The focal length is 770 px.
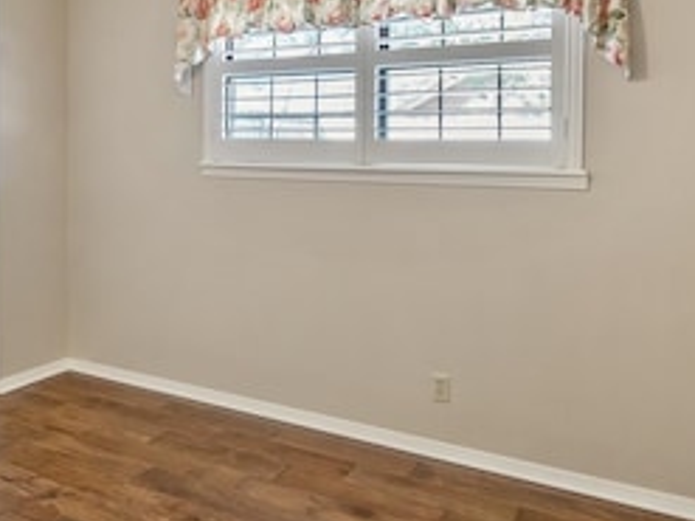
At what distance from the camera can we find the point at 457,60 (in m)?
3.30

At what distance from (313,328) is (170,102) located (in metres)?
1.31

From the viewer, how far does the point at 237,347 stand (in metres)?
3.83

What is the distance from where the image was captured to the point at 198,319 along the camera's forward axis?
390 cm

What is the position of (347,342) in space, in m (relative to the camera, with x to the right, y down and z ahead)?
(-0.04, 0.34, 3.61)

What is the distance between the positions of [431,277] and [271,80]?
115 centimetres

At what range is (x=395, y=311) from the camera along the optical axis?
11.5ft

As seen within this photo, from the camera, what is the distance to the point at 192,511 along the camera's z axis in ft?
9.33

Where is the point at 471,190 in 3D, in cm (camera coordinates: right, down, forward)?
(46, -30, 331)

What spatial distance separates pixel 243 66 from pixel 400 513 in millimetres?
2036

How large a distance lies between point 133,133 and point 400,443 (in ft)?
6.37

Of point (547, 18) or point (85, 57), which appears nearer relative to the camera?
point (547, 18)

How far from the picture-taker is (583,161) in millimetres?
3141

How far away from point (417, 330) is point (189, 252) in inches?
45.9

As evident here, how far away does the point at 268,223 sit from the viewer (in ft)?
12.1

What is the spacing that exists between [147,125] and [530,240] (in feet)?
6.20

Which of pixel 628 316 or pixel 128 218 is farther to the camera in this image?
pixel 128 218

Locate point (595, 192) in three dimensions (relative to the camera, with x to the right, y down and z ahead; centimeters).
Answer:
(86, -27, 315)

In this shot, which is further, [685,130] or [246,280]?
[246,280]

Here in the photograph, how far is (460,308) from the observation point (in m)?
3.40

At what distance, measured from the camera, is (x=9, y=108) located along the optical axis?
11.9ft
